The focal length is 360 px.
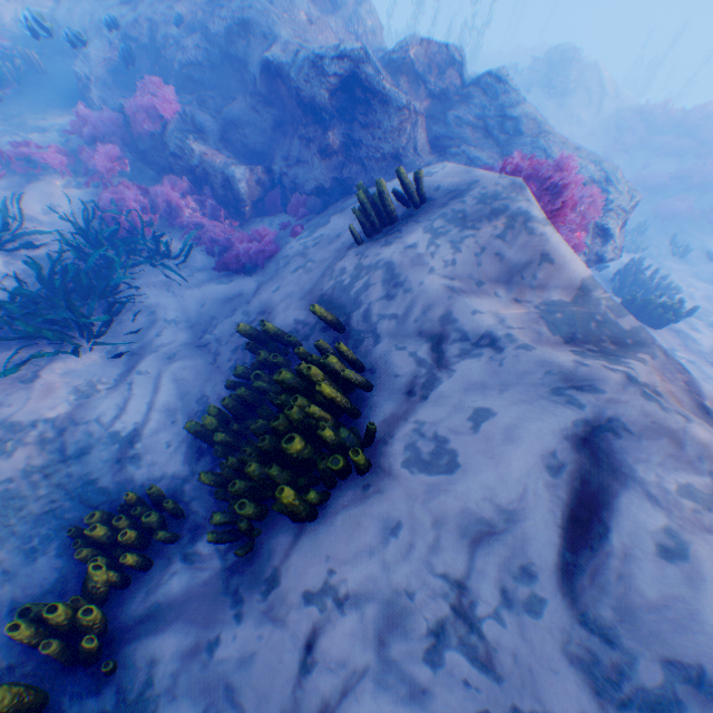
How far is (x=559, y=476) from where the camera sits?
245 centimetres

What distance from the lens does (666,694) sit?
1.74 m

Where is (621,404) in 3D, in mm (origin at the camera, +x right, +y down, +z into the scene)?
(1992, 365, 2684)

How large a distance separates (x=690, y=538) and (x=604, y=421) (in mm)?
814

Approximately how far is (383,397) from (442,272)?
163cm

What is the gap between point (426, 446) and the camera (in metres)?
3.09

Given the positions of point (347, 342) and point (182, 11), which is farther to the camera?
point (182, 11)

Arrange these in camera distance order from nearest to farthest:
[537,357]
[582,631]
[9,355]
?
[582,631], [537,357], [9,355]

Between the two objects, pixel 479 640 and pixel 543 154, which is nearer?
pixel 479 640

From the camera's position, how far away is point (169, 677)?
2654 millimetres

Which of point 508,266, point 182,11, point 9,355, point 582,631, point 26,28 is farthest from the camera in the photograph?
point 182,11

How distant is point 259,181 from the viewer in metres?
8.28

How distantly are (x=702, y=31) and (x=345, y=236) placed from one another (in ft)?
422

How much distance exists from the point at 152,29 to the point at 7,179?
6.25 meters

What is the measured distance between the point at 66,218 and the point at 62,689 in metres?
7.71

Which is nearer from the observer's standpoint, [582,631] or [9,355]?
[582,631]

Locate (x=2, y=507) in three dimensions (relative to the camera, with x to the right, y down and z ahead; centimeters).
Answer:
(-371, 159, 374)

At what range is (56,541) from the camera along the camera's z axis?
11.8 feet

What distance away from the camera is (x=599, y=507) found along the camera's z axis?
227 cm

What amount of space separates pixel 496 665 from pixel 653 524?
124 centimetres

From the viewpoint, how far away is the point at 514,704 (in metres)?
1.90

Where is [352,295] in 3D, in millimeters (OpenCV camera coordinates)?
(-51, -798, 4684)

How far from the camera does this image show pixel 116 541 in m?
3.43
